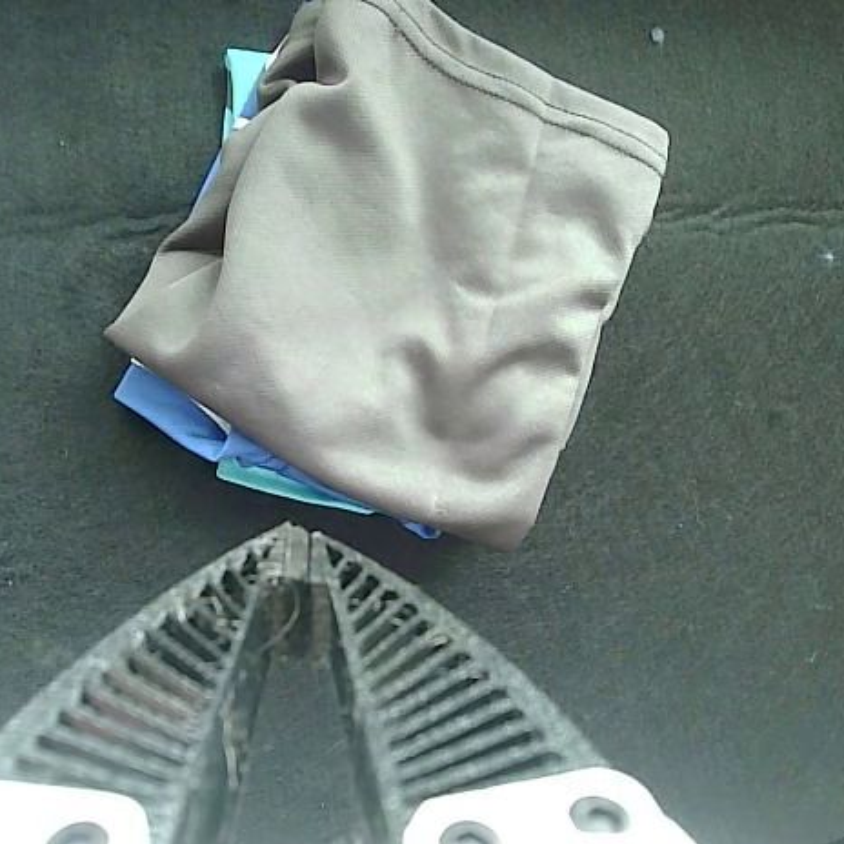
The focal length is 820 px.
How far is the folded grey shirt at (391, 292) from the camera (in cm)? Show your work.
Physical size: about 17.1 cm
Edge pixels: (298, 466), (519, 59)
Size in the image = sqrt((519 - 298)^2 + (466 - 59)^2) = 463 px
Depth = focal length * physical size / size in the image = 820 * 17.1 / 463 = 30.3 cm
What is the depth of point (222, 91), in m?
0.340
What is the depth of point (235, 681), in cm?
9.5
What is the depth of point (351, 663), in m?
0.099
